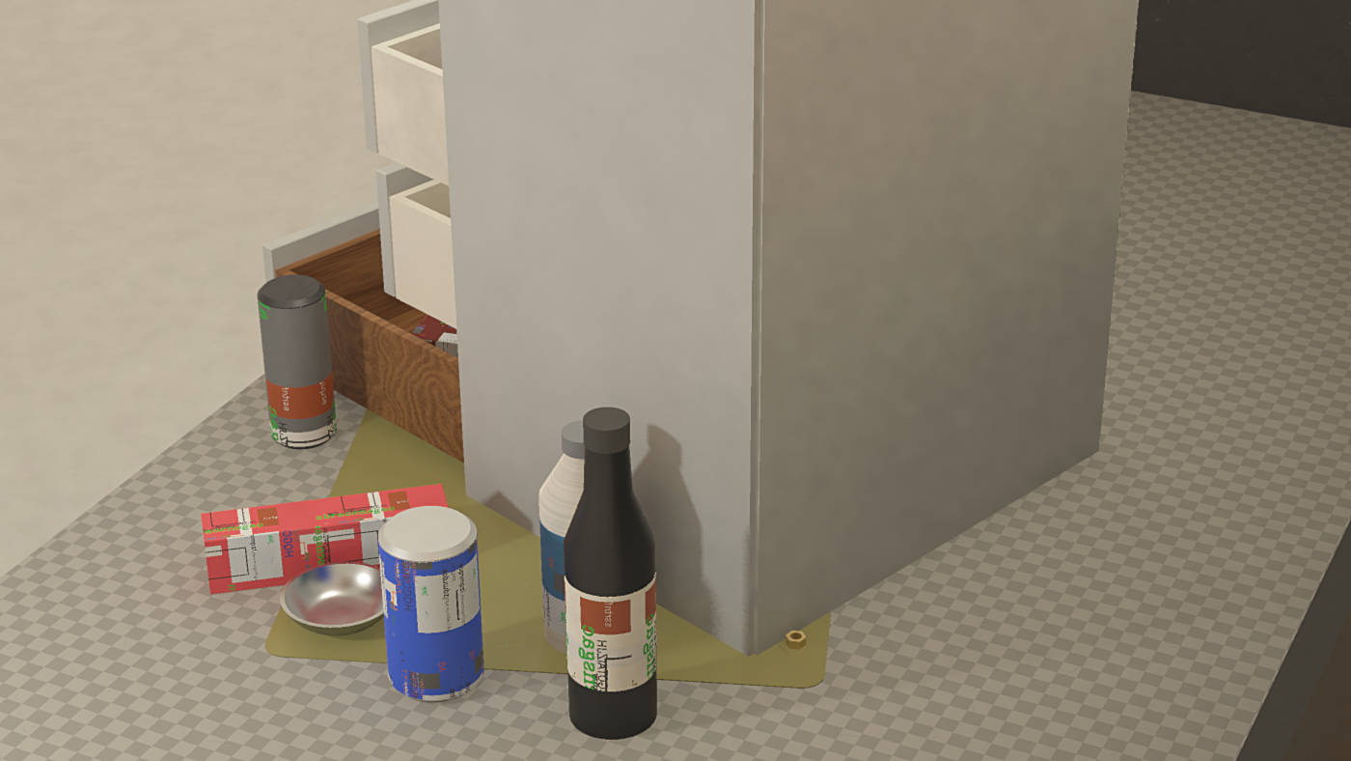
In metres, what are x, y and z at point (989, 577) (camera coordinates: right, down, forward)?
(0.231, 0.145, 1.853)

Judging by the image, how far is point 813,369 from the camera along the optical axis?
169.8 cm

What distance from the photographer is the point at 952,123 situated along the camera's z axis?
5.622 feet

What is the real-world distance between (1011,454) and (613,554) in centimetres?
42.4

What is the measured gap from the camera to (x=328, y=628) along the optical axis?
1.765m

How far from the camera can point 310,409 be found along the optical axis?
2.001 meters

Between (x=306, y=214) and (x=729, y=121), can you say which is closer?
(x=729, y=121)

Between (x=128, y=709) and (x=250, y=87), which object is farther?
(x=250, y=87)

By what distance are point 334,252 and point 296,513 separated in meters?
0.332

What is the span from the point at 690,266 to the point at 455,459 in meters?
0.412

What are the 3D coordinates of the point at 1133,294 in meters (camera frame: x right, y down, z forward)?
(0.408, -0.077, 2.247)

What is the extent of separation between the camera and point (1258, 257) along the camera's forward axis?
230.9 centimetres

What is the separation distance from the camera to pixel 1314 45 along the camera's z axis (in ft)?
8.337

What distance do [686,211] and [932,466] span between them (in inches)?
12.60

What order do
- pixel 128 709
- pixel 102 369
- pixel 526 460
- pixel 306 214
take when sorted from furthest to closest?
pixel 306 214 → pixel 102 369 → pixel 526 460 → pixel 128 709

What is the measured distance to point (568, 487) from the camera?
67.51 inches

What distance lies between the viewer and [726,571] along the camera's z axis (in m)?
1.751

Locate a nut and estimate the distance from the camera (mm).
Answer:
(795, 639), 1773 mm
